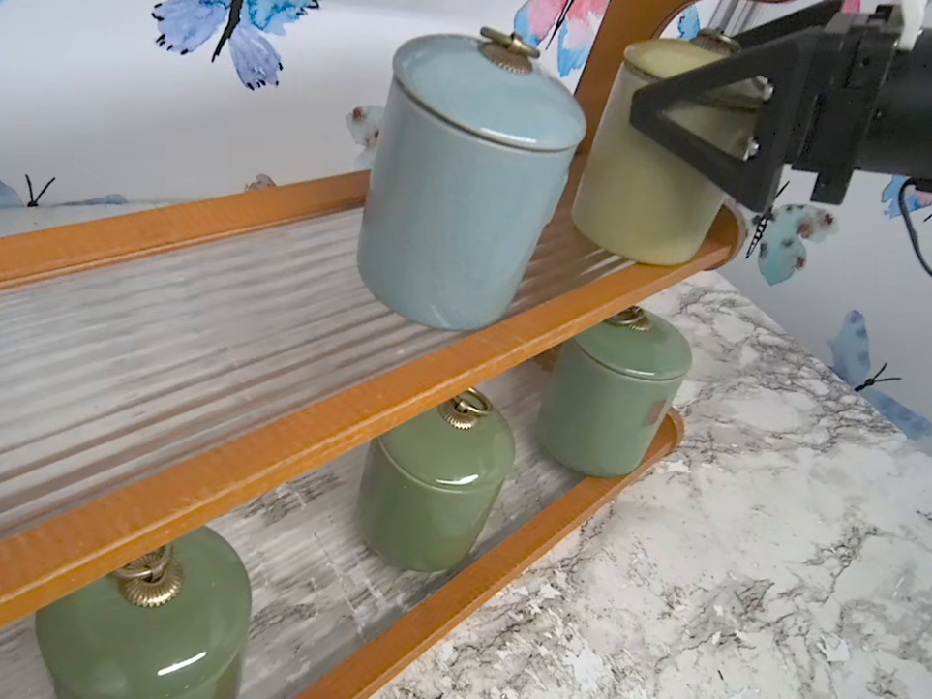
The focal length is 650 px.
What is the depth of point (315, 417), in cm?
22.8
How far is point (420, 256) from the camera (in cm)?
26.5
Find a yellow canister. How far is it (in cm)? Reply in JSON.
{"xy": [645, 205], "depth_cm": 34.4}
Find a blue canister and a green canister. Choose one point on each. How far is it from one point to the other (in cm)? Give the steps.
Blue canister: pixel (483, 125), depth ≈ 22.9 cm
Green canister: pixel (141, 641), depth ≈ 22.1 cm
Offset in the image plane ≈ 20.4 cm
Depth offset = 22.9 − 22.1 = 0.8 cm
Total distance = √(offset in the image plane² + depth offset²) = √(20.4² + 0.8²) = 20.4 cm
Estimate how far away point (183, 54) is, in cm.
50.6
